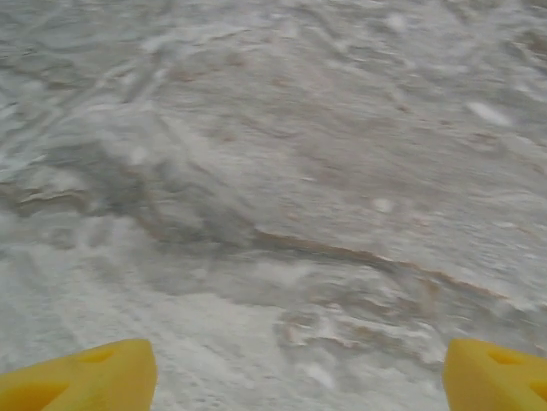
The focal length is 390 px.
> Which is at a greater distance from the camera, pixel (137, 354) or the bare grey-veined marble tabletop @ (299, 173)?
The bare grey-veined marble tabletop @ (299, 173)
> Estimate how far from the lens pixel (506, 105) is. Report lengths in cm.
29.0 centimetres
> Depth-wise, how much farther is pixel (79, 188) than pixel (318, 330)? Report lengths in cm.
4.9 centimetres
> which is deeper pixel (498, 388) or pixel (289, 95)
Pixel (289, 95)
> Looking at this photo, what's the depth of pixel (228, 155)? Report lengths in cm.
28.7 centimetres
